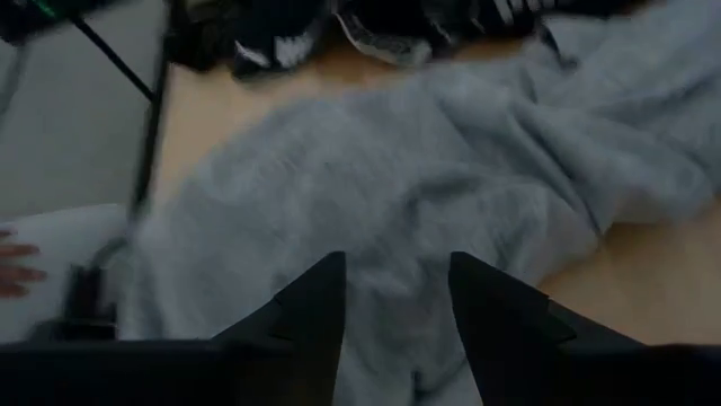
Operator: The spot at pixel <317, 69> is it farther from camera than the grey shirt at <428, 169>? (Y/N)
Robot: Y
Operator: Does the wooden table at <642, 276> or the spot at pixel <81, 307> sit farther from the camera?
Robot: My answer is the spot at pixel <81, 307>.
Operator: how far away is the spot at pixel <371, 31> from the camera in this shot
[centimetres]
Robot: Somewhere near 29.4 cm.
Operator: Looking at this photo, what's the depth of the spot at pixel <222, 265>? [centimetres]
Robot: Maybe 23.2 cm.
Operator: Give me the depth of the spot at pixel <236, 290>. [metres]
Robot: Estimated at 0.224 m.
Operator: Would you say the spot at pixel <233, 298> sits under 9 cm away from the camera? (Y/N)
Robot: N
